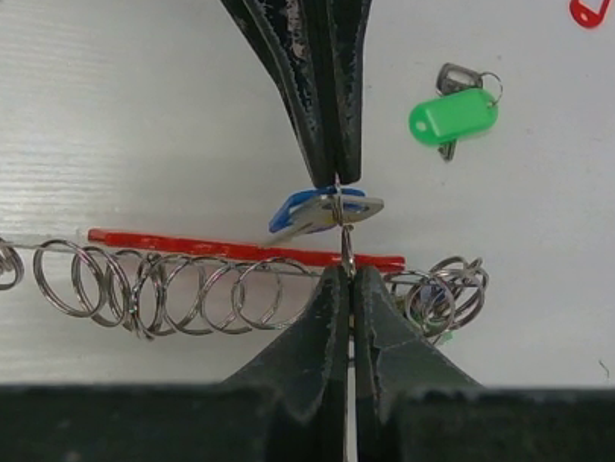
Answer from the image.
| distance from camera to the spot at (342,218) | 6.2 inches |
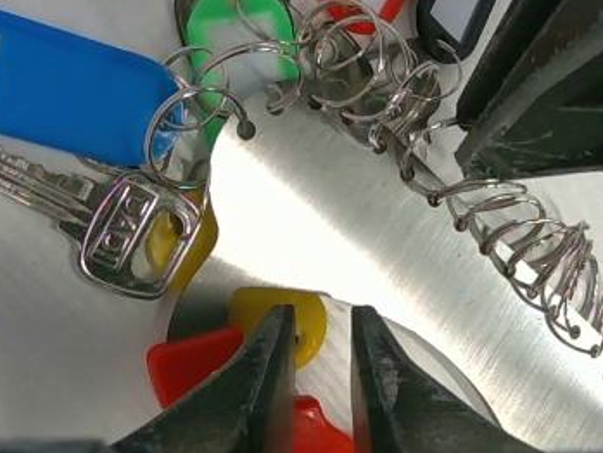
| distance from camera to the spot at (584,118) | 4.6 inches |
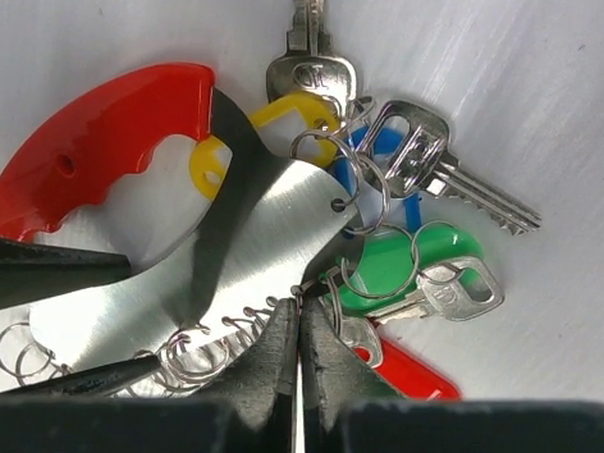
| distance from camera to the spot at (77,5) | 5.5 inches |
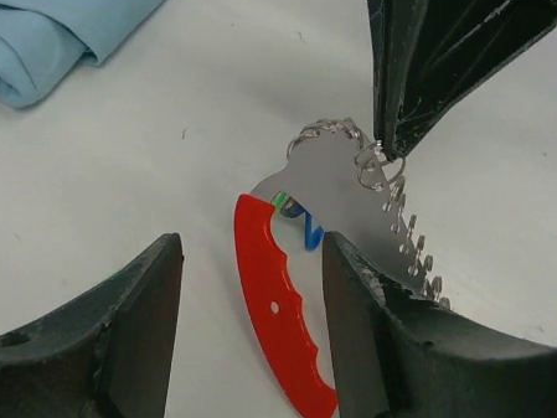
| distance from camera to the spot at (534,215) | 11.8 inches |
